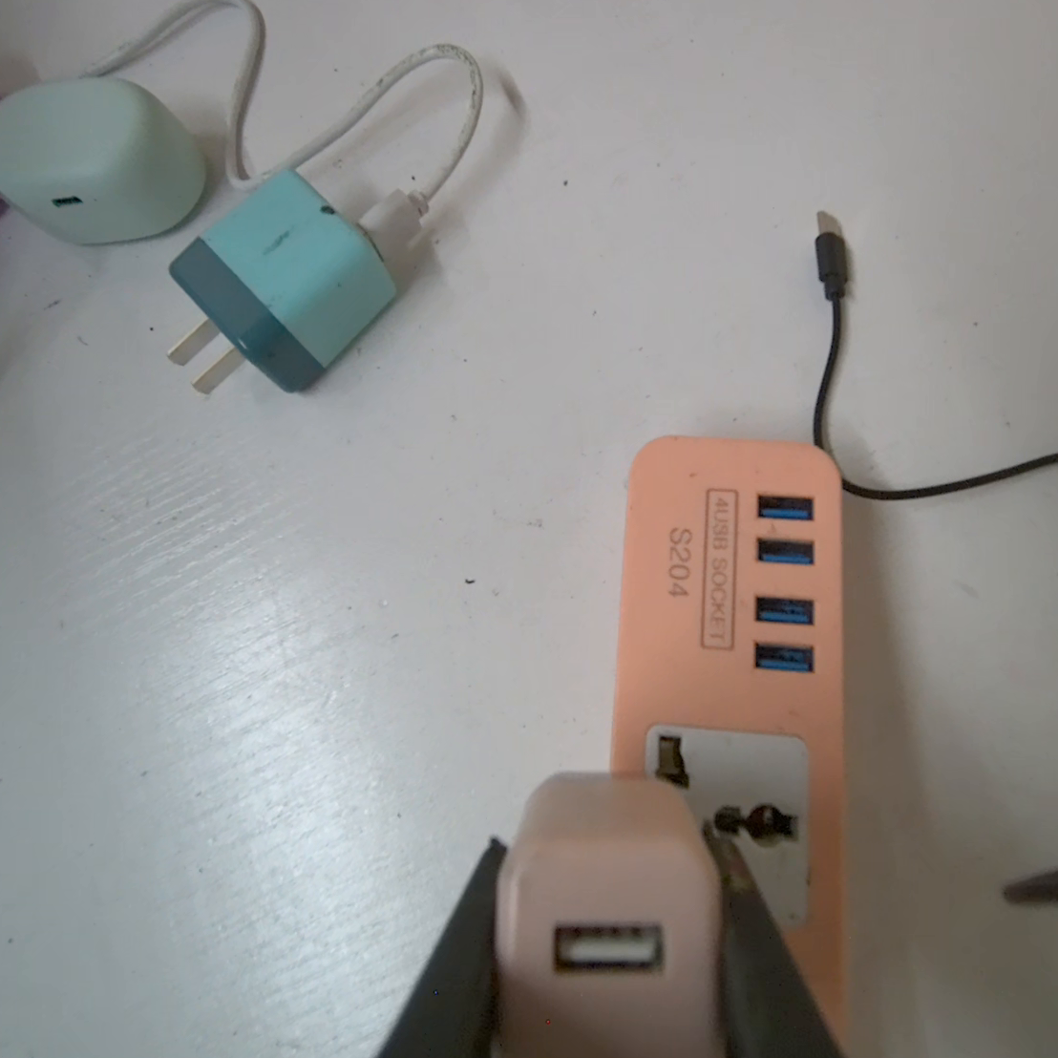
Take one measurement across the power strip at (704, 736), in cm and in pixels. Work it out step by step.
True size ≈ 4.9 cm
Edge pixels: (611, 738), (843, 735)
Size in the image = √((843 - 611)² + (738 - 735)²) = 232 px
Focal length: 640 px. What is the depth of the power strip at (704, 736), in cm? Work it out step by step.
Distance = focal length × true size / size in the image = 640 × 4.9 / 232 = 13.5 cm
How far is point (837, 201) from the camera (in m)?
0.20
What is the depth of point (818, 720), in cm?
13.7
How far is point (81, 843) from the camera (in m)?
0.17
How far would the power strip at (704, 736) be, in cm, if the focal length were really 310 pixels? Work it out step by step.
Distance = focal length × true size / size in the image = 310 × 4.9 / 232 = 6.5 cm
